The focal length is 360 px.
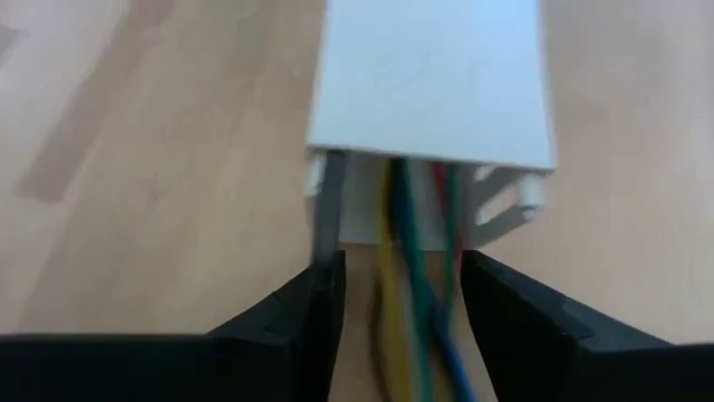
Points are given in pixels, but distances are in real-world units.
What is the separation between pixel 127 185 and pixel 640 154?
0.753 feet

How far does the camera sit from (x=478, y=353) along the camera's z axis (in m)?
0.078

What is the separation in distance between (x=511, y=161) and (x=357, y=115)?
39 mm

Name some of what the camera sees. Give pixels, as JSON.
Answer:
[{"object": "cables", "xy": [407, 257]}]

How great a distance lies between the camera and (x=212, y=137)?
14.6cm

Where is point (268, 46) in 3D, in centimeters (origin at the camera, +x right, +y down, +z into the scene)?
(-4.2, -7.3, 16.5)

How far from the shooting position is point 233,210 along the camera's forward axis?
137 mm

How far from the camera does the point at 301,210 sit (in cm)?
14.1

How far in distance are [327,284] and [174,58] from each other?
13.3 centimetres

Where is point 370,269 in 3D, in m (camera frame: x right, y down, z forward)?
(0.004, 0.024, 0.131)

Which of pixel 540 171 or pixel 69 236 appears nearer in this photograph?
pixel 540 171

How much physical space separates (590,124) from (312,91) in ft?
0.450

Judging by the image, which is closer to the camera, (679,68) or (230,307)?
(230,307)

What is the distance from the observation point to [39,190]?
0.129 metres

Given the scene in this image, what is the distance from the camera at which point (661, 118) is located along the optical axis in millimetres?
186

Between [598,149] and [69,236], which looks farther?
[598,149]

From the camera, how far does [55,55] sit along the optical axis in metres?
0.148

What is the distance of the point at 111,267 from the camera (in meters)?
0.124
